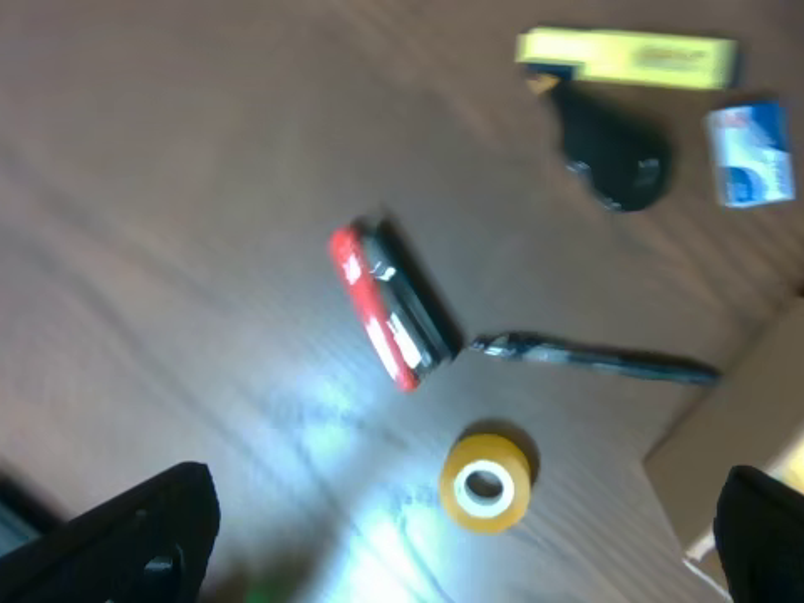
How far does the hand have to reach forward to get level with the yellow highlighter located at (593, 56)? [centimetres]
~25cm
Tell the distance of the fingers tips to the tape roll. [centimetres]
~26cm
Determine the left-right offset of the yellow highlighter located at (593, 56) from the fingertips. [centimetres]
7cm right
